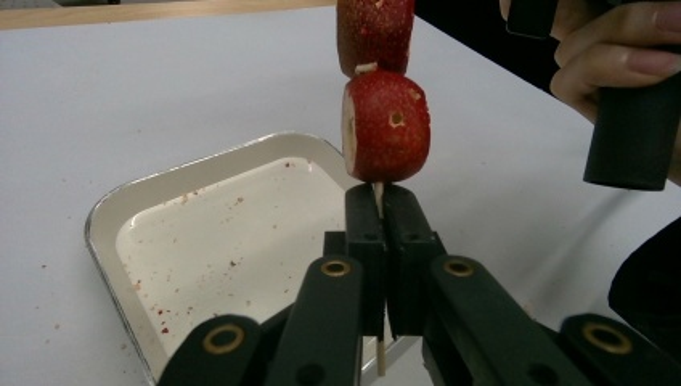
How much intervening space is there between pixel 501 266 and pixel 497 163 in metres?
0.11

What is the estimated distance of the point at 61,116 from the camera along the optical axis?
24.1cm

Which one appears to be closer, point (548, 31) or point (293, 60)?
point (548, 31)

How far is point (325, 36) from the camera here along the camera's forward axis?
1.389 feet

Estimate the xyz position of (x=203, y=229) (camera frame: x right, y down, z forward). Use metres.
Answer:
(-0.077, 0.021, 0.196)

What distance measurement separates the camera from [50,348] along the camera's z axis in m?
0.15

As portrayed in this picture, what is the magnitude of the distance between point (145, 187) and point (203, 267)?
58mm

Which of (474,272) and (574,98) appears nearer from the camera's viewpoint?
(474,272)

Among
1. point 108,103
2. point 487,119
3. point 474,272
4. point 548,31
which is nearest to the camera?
point 474,272

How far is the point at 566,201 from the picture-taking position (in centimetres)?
28.5

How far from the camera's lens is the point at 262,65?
1.123 feet

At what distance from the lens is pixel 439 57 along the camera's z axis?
448 mm

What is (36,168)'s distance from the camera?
0.678ft

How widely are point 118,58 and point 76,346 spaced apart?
0.830ft

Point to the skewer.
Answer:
(375, 190)

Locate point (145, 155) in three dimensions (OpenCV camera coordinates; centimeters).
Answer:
(-12.9, -2.5, 23.1)

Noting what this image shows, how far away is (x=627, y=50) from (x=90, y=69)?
0.35 metres

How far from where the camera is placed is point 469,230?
9.47 inches
